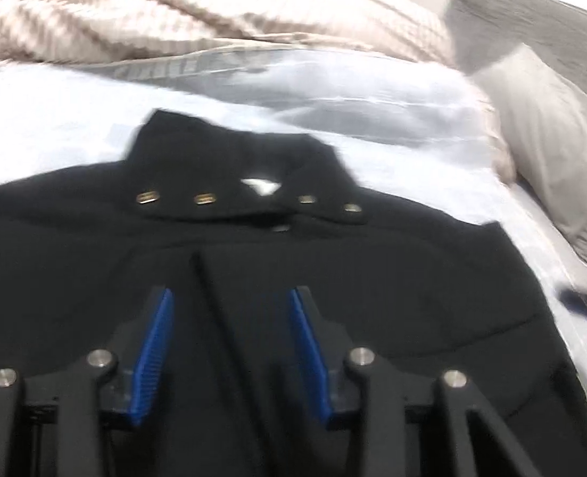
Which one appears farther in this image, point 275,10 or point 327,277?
point 275,10

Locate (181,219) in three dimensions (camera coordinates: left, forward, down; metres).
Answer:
(0.077, 0.217, -0.013)

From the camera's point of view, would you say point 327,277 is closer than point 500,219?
Yes

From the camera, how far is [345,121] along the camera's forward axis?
499mm

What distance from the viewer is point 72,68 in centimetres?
41.8

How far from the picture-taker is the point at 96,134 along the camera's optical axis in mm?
303

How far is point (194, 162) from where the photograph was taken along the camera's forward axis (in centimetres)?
27.0

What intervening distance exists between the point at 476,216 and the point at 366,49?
35.5 centimetres

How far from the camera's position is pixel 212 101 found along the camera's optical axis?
46.5 cm

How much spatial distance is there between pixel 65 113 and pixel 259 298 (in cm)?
35.6

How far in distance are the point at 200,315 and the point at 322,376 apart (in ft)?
0.319

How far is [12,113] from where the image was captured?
0.278 m

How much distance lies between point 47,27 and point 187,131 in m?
0.443

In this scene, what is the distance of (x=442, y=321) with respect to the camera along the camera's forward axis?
0.227 m

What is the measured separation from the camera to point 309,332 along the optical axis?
0.317ft

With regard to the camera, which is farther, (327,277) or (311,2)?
(311,2)

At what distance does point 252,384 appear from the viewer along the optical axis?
143 millimetres

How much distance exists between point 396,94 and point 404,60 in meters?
0.103

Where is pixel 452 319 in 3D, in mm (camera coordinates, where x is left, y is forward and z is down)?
(-127, 231, 64)

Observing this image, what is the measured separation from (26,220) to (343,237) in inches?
9.78

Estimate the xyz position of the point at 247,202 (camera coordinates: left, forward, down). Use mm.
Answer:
(35, 249, -28)

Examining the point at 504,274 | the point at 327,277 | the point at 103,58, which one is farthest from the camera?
the point at 103,58

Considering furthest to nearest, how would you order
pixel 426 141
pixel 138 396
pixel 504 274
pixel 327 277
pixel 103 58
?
pixel 426 141
pixel 103 58
pixel 504 274
pixel 327 277
pixel 138 396
